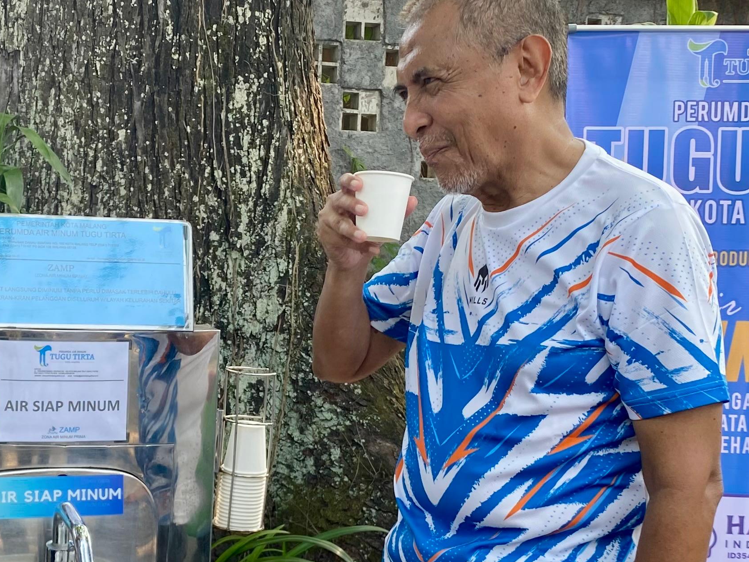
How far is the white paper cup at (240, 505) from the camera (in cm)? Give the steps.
Opposite edges: (240, 473), (240, 532)
Real size ≈ 11.2 cm
Size in the image = 532 − 473 = 59 px
Focal length ≈ 1230 px
Depth = focal length × real size / size in the image = 1230 × 11.2 / 59 = 233.5 cm
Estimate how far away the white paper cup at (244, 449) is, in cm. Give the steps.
Opposite edges: (242, 416), (242, 475)
Real size ≈ 11.1 cm
Size in the image = 475 − 416 = 59 px
Depth = focal length × real size / size in the image = 1230 × 11.1 / 59 = 231.4 cm
